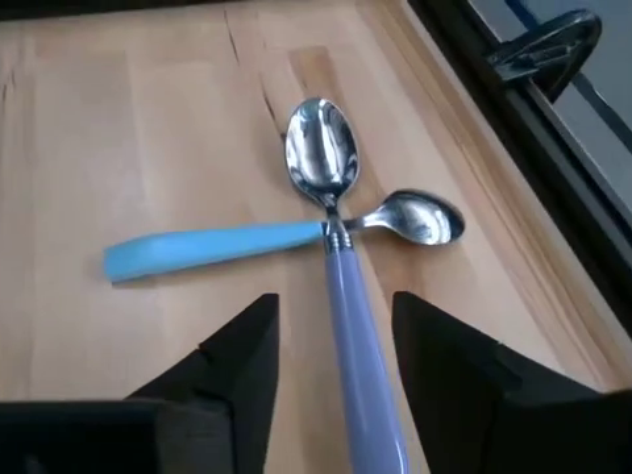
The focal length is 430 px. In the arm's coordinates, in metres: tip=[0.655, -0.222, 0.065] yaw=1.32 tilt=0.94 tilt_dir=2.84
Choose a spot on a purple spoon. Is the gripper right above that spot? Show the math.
Purple spoon: pixel (346, 310)
Going straight down, the gripper lands at: (315, 371)
Offset right in the picture ≈ 0.011 m
Offset up in the picture ≈ 0.020 m
Picture right, in the arm's axes = (cos(yaw), sin(yaw)) = (cos(1.32), sin(1.32)) = (0.248, 0.969)
Picture up, in the arm's axes = (-sin(yaw), cos(yaw)) = (-0.969, 0.248)
Move = offset right × picture right + offset up × picture up = 0.011 × (0.248, 0.969) + 0.020 × (-0.969, 0.248) = (-0.017, 0.016) m
Goal = tip + move = (0.655, -0.222) + (-0.017, 0.016) = (0.638, -0.206) m
Distance to move = √((-0.017)² + 0.016²) = 0.023 m
Lined up (within 0.02 m)? 0.023 ≥ 0.02, so no
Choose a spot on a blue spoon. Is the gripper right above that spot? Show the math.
Blue spoon: pixel (215, 248)
Going straight down, the gripper lands at: (315, 371)
Offset right in the picture ≈ -0.040 m
Offset up in the picture ≈ 0.043 m
Picture right, in the arm's axes = (cos(yaw), sin(yaw)) = (cos(1.32), sin(1.32)) = (0.248, 0.969)
Picture up, in the arm's axes = (-sin(yaw), cos(yaw)) = (-0.969, 0.248)
Move = offset right × picture right + offset up × picture up = -0.040 × (0.248, 0.969) + 0.043 × (-0.969, 0.248) = (-0.052, -0.028) m
Goal = tip + move = (0.655, -0.222) + (-0.052, -0.028) = (0.603, -0.250) m
Distance to move = √((-0.052)² + (-0.028)²) = 0.059 m
Lined up (within 0.02 m)? 0.059 ≥ 0.02, so no
